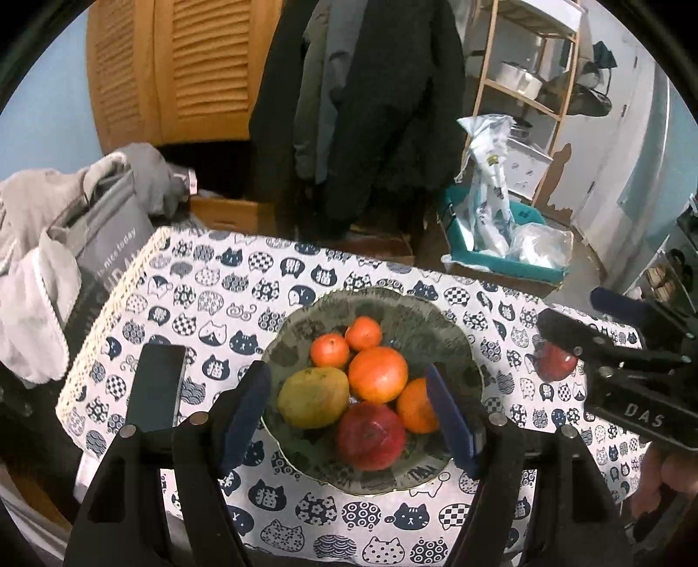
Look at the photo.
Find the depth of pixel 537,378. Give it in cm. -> 32.4
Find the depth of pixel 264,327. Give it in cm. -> 35.0
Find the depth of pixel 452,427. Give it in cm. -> 7.9
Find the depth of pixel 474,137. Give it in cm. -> 40.5
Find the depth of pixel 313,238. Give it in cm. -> 86.4
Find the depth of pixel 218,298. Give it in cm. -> 36.2
